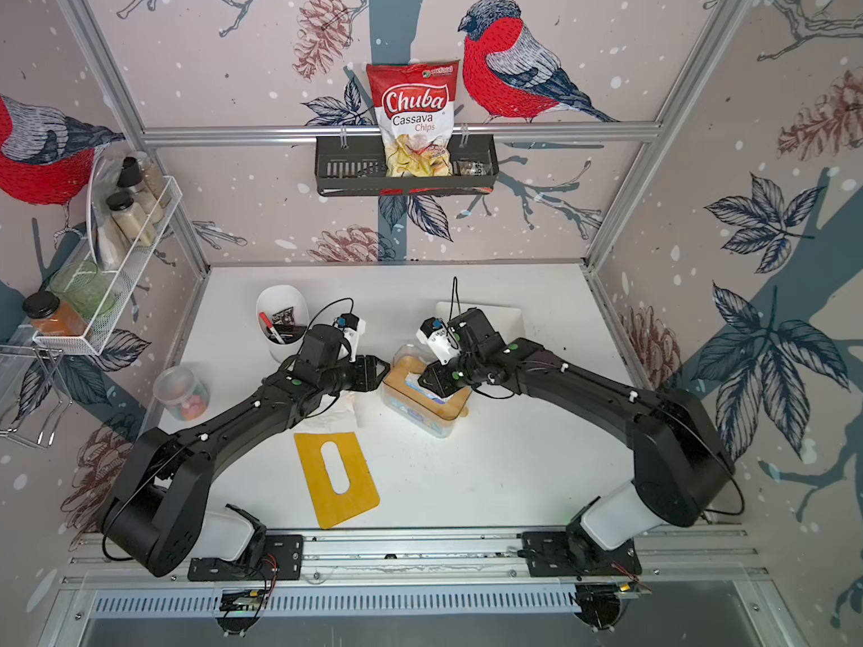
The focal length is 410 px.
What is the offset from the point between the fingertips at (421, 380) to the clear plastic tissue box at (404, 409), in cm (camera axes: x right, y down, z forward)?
-3.5, 7.0, 3.3
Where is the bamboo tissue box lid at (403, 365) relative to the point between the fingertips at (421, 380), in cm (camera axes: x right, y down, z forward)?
-3.5, -2.0, 7.4
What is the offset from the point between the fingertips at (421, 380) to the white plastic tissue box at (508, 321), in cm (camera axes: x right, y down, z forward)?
23.7, -11.6, 16.4
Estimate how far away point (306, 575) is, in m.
0.736
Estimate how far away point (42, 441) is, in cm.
62.3
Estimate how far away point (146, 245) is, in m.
0.824
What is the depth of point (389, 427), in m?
0.913
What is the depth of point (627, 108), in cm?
93.1
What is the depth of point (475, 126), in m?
0.938
